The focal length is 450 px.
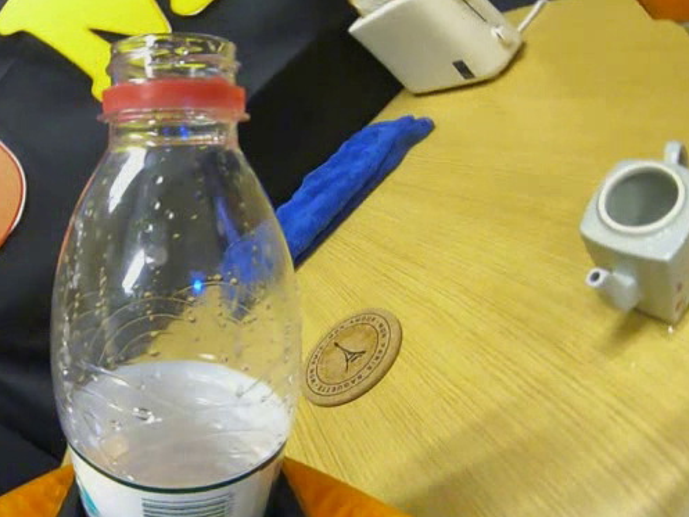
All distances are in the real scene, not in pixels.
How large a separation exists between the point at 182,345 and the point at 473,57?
0.583 m

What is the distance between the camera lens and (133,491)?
0.265 ft

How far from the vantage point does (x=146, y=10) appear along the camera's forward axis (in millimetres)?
528

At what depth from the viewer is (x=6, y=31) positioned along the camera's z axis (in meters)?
0.448

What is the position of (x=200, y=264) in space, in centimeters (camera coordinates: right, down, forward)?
(-2.8, 0.1, 8.3)

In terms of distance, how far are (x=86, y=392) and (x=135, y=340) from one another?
0.019m

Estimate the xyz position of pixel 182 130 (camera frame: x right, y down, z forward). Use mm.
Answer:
(-33, -32, 86)

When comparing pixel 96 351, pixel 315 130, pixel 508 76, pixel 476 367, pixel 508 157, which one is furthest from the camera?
pixel 315 130

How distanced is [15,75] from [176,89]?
659 millimetres

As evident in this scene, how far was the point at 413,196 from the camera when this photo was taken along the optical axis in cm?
44.8

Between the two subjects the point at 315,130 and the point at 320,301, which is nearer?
the point at 320,301

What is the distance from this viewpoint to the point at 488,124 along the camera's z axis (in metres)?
0.455

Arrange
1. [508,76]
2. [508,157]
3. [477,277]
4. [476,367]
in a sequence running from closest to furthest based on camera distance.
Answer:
1. [476,367]
2. [477,277]
3. [508,157]
4. [508,76]

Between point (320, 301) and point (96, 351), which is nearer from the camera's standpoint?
point (96, 351)

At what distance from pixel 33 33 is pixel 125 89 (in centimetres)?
65.6

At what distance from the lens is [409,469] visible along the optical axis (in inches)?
8.36

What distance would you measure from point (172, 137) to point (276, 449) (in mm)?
87

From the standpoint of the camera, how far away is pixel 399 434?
236 millimetres

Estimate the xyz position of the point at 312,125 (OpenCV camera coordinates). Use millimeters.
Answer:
(-38, -234, 669)

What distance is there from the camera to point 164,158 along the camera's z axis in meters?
0.085

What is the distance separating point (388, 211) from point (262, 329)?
383mm

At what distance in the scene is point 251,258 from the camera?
9.1cm
